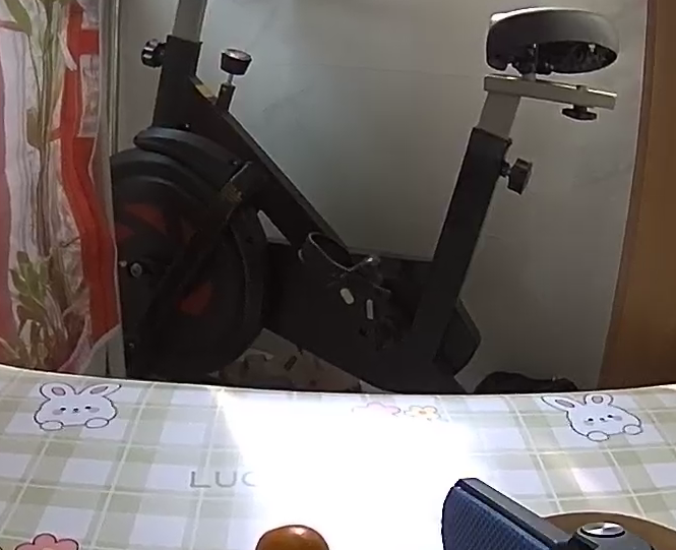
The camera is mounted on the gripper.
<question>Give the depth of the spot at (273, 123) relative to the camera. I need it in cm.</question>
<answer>Somewhere near 155.3 cm.</answer>
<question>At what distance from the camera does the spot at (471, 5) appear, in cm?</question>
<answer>Somewhere near 131.9 cm.</answer>
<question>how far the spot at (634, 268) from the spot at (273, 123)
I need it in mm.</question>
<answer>~949 mm</answer>
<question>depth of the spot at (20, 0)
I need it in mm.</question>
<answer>That's 901 mm.</answer>
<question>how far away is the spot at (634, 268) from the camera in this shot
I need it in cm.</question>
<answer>Around 77.3 cm.</answer>
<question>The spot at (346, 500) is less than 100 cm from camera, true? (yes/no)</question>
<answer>yes</answer>
